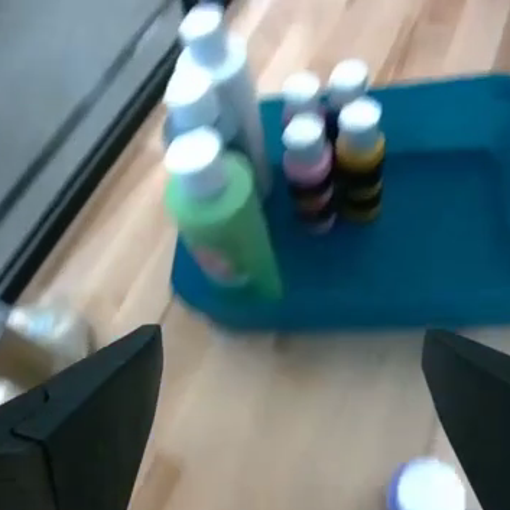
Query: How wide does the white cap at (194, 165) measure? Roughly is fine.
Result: ~3 cm.
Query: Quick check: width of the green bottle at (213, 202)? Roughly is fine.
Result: ~5 cm.
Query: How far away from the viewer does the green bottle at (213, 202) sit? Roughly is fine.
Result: ~24 cm.
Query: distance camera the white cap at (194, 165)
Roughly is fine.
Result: ~22 cm.
